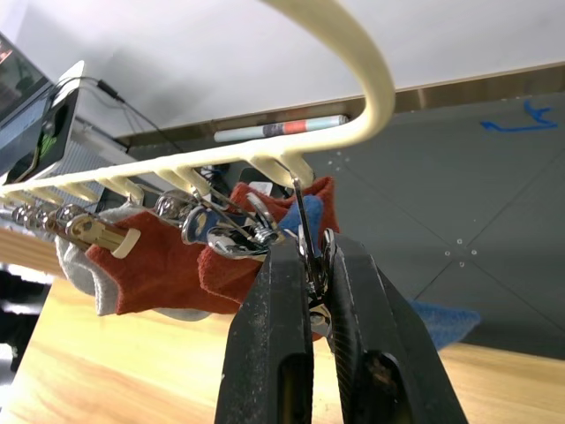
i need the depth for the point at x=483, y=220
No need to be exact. The point at x=483, y=220 sits 35 inches from the camera.
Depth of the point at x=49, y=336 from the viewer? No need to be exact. The distance between the lens and the point at x=49, y=336 is 22 inches.
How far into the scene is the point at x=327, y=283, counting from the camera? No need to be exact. The depth of the point at x=327, y=283 is 3 inches.
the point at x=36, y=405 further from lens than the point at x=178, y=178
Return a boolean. True
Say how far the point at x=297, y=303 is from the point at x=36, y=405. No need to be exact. The point at x=297, y=303 and the point at x=36, y=405 sit about 26 inches from each other.
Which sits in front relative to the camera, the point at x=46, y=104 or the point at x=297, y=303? Between the point at x=46, y=104 and the point at x=297, y=303, the lens is nearest to the point at x=297, y=303.
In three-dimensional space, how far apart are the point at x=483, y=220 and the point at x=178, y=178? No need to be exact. A string stretched from the point at x=483, y=220 to the point at x=178, y=178 would measure 37 inches.
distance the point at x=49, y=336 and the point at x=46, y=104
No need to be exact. Between the point at x=49, y=336 and the point at x=46, y=104, the distance is 31 inches.
